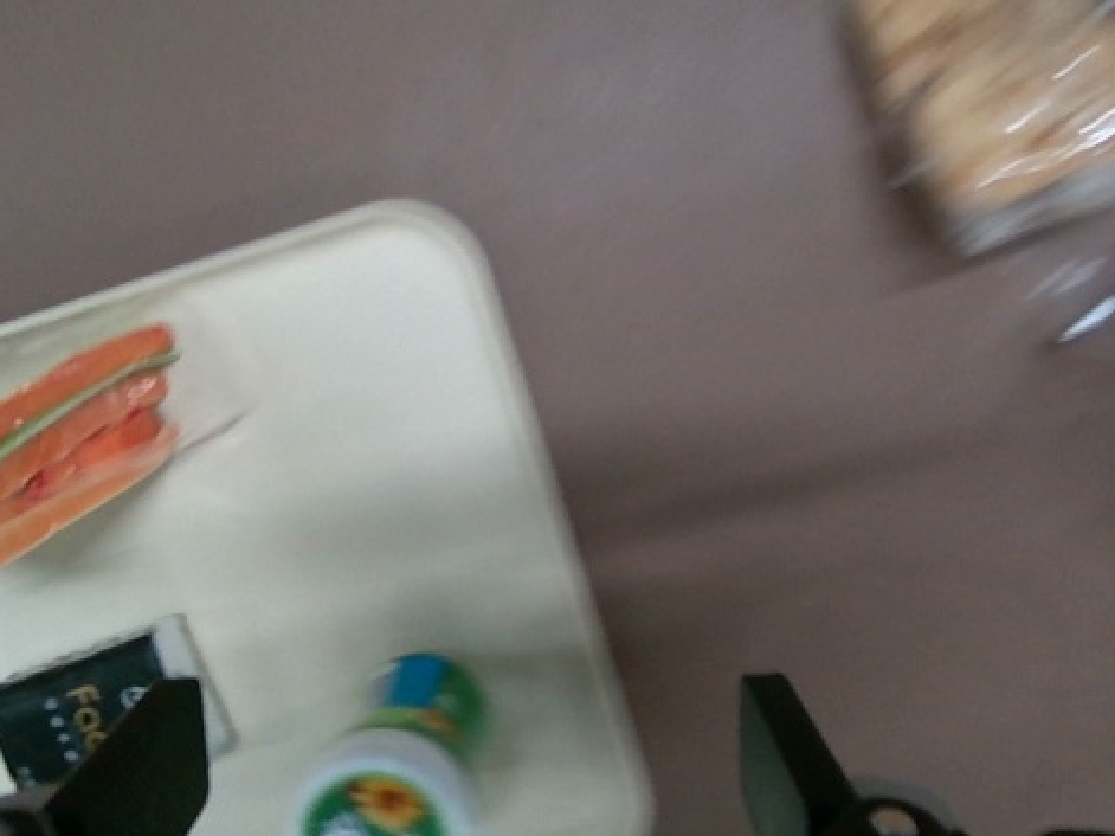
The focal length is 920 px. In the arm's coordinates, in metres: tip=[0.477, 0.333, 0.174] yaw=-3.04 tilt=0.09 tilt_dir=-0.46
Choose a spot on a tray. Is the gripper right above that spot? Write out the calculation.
Tray: at (342, 444)
Going straight down, the gripper lands at: (552, 474)
Offset right in the picture ≈ -0.078 m
Offset up in the picture ≈ 0.013 m
Picture right, in the arm's axes = (cos(yaw), sin(yaw)) = (cos(-3.04), sin(-3.04)) = (-0.995, -0.101)
Picture up, in the arm's axes = (-sin(yaw), cos(yaw)) = (0.101, -0.995)
Move = offset right × picture right + offset up × picture up = -0.078 × (-0.995, -0.101) + 0.013 × (0.101, -0.995) = (0.079, -0.005) m
Goal = tip + move = (0.477, 0.333) + (0.079, -0.005) = (0.556, 0.328) m
Distance to move = √(0.079² + (-0.005)²) = 0.079 m
Lined up (within 0.02 m)? 0.079 ≥ 0.02, so no
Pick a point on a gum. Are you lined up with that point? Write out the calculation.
Gum: at (391, 822)
Going straight down, the gripper lands at: (552, 474)
Offset right in the picture ≈ -0.043 m
Offset up in the picture ≈ -0.084 m
Picture right, in the arm's axes = (cos(yaw), sin(yaw)) = (cos(-3.04), sin(-3.04)) = (-0.995, -0.101)
Picture up, in the arm's axes = (-sin(yaw), cos(yaw)) = (0.101, -0.995)
Move = offset right × picture right + offset up × picture up = -0.043 × (-0.995, -0.101) + (-0.084) × (0.101, -0.995) = (0.034, 0.088) m
Goal = tip + move = (0.477, 0.333) + (0.034, 0.088) = (0.511, 0.421) m
Distance to move = √(0.034² + 0.088²) = 0.094 m
Lined up (within 0.02 m)? 0.094 ≥ 0.02, so no
